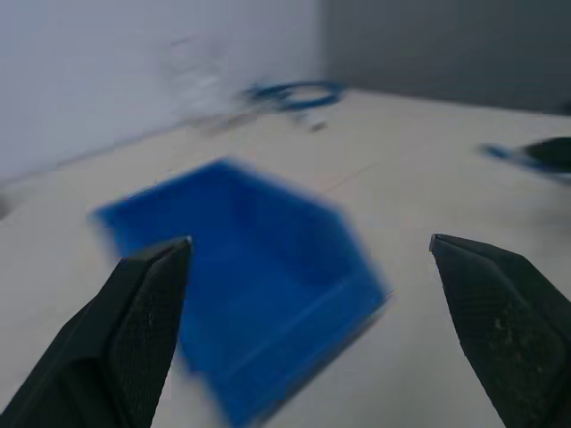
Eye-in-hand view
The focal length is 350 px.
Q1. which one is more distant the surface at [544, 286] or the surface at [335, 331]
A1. the surface at [335, 331]

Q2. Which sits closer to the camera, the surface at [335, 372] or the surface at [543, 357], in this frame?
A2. the surface at [543, 357]

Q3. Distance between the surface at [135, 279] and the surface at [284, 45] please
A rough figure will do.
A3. approx. 34 inches

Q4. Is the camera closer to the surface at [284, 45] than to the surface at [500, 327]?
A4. no

